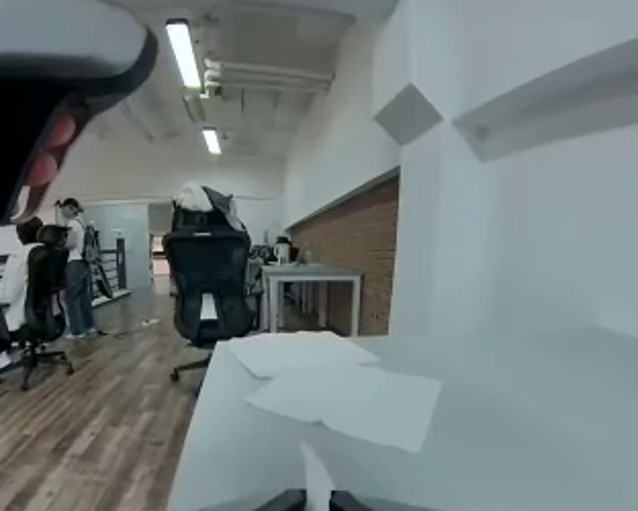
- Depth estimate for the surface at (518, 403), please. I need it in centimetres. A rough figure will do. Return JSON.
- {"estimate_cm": 26}
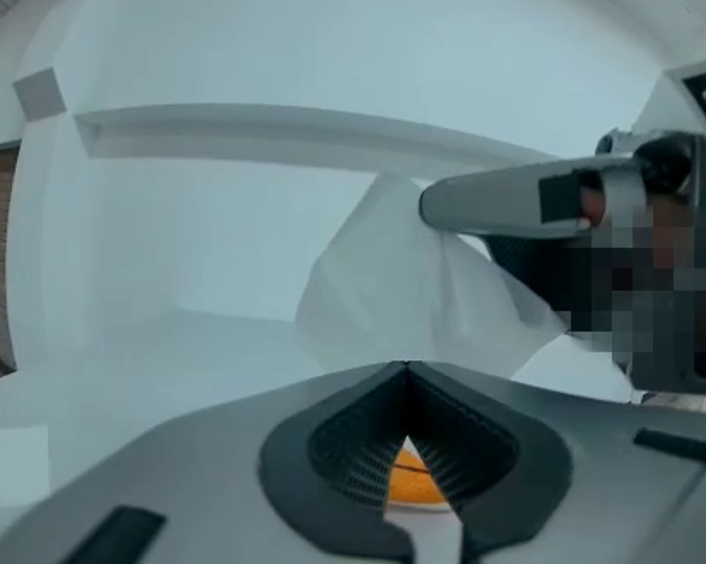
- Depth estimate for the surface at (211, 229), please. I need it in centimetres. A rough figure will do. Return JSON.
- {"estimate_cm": 93}
